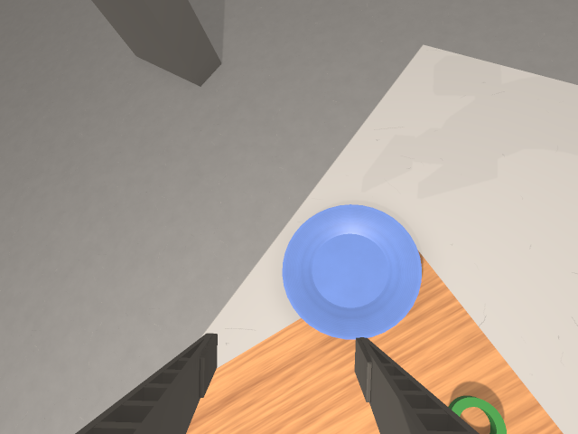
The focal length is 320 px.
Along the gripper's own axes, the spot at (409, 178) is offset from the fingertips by 16.9 cm to the right, 10.2 cm up and 30.6 cm forward.
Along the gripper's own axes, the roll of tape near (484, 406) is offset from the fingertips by 19.2 cm to the right, 13.0 cm down and 15.8 cm forward.
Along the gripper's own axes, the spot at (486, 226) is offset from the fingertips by 24.5 cm to the right, 3.9 cm up and 25.2 cm forward.
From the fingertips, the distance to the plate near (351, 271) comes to 27.7 cm.
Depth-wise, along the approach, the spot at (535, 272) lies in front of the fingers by 21.6 cm.
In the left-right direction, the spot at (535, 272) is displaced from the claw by 28.1 cm to the right.
